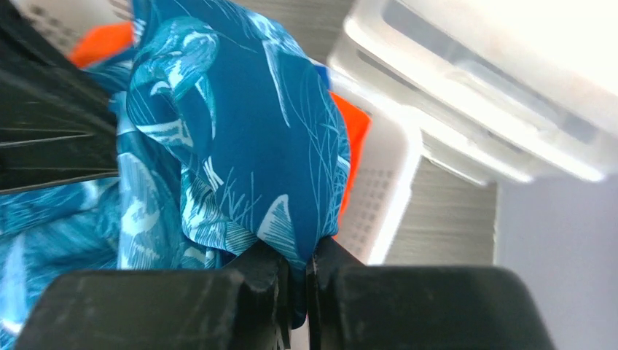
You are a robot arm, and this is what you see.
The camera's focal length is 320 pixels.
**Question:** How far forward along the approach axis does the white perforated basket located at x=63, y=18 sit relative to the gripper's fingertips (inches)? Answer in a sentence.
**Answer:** Along where the gripper points, the separation between its tips and the white perforated basket located at x=63, y=18 is 7.5 inches.

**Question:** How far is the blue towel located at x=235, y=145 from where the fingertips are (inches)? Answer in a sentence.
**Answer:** Distance from the claw tips to the blue towel is estimated at 2.6 inches.

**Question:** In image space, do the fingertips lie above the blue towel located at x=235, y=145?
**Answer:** No.

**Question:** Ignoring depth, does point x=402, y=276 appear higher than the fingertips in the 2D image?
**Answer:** No.

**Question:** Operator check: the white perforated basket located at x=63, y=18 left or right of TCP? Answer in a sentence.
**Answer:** From the hand's current position, the white perforated basket located at x=63, y=18 is to the left.

